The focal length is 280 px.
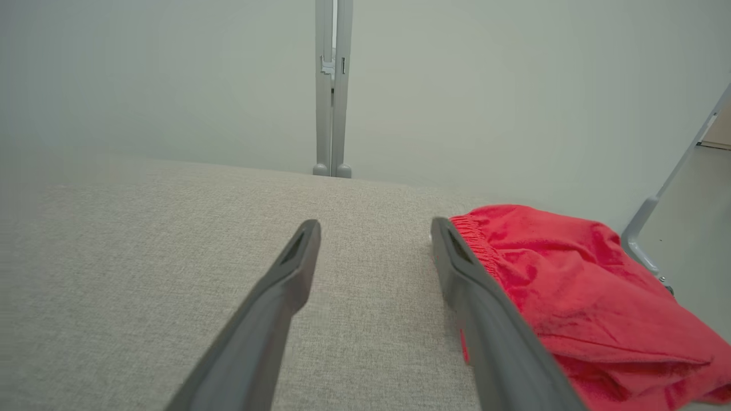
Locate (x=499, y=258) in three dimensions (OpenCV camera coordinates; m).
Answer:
(0.088, 0.034, 0.179)

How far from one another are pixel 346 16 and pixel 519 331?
58.5 cm

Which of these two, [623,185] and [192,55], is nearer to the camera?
[192,55]

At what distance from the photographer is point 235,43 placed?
0.518 metres

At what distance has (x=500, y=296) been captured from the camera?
0.074m

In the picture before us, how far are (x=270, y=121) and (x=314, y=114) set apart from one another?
0.097 meters

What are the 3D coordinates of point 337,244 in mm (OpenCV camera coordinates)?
(-28, 39, 283)

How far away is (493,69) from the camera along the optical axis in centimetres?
56.1

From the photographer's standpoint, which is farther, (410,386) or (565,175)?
(565,175)

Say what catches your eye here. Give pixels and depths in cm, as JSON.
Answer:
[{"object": "garment", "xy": [571, 291], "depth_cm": 16.6}]

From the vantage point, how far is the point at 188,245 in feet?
0.858

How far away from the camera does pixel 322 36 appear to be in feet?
1.698

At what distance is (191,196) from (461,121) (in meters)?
0.537

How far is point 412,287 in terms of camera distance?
0.246 meters

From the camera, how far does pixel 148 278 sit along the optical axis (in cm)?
22.6

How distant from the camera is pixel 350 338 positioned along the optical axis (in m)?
0.200

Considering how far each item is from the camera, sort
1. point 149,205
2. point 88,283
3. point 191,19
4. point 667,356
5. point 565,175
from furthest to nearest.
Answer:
point 565,175 → point 191,19 → point 149,205 → point 88,283 → point 667,356

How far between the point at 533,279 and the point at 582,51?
0.635m
